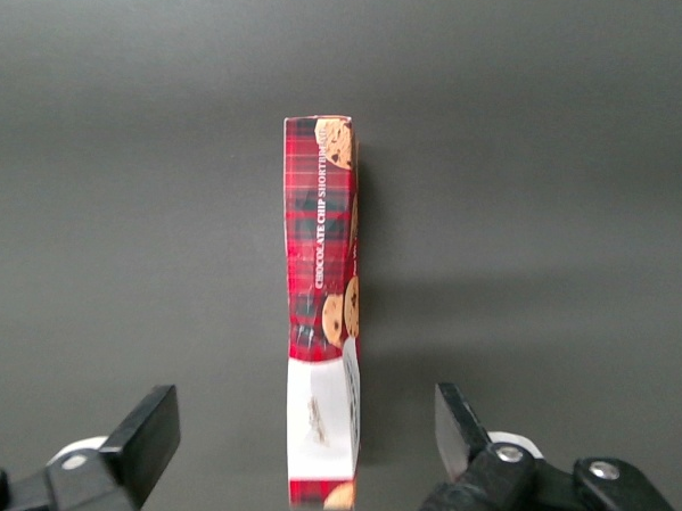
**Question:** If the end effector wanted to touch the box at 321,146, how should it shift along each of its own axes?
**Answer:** Right by 5 millimeters, then up by 92 millimeters, then forward by 111 millimeters.

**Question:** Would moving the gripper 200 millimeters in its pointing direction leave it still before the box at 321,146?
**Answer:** No.

